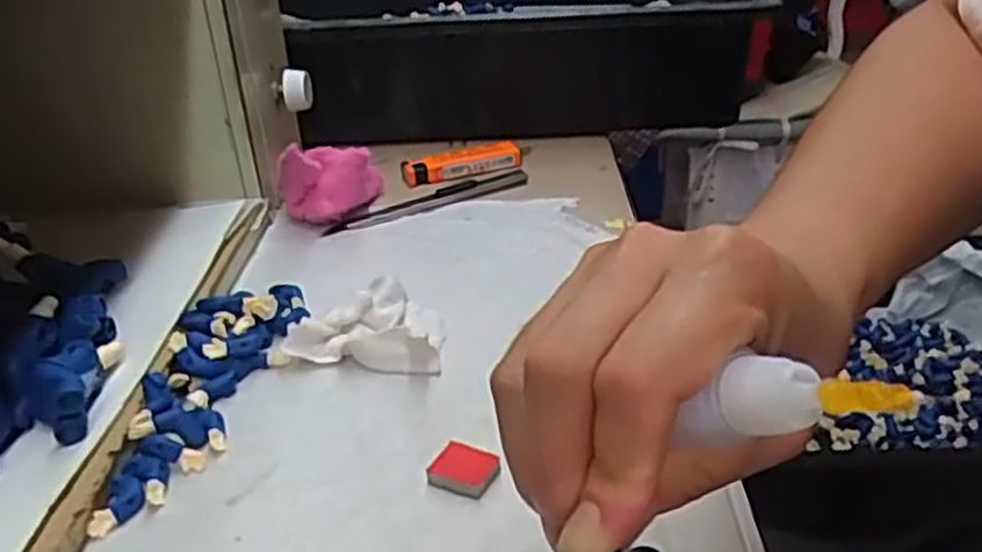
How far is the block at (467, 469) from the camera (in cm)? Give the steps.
Edges: (432, 460), (494, 481)
Physical span ~ 2.4 cm
Span in pixels = sqrt((494 - 432)**2 + (481 - 460)**2) = 65 px
Focal length ~ 870 px
Depth = focal length * physical span / span in pixels = 870 * 2.4 / 65 = 32.1 cm
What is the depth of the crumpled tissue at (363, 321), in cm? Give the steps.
Edges: (279, 343), (440, 365)
Physical span ~ 7.6 cm
Span in pixels = sqrt((440 - 279)**2 + (365 - 343)**2) = 162 px
Depth = focal length * physical span / span in pixels = 870 * 7.6 / 162 = 40.8 cm
